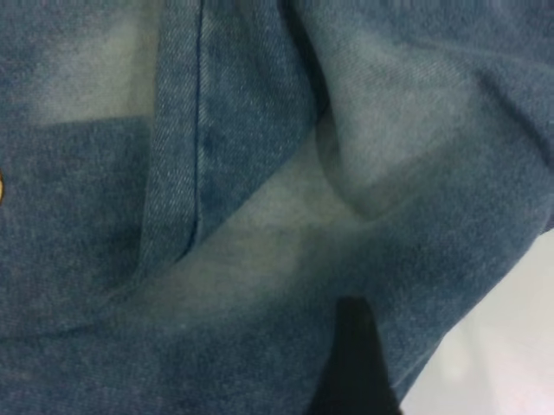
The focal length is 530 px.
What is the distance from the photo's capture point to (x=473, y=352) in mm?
200

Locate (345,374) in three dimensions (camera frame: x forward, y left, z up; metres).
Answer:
(0.092, -0.011, -0.028)

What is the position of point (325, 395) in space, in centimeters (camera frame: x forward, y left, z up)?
(8.7, -0.7, -3.0)

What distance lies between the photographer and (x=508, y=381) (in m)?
0.199

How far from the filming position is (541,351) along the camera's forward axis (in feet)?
0.665

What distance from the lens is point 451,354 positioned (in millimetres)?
199

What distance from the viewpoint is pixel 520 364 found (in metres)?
0.201

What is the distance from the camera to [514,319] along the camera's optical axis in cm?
20.4

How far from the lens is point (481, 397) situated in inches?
7.72

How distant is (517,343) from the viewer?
0.202 m

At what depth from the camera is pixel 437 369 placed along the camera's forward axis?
0.648 ft

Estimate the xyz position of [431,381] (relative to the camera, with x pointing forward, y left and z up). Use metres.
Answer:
(0.196, -0.055, -0.062)

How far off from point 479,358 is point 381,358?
0.121m
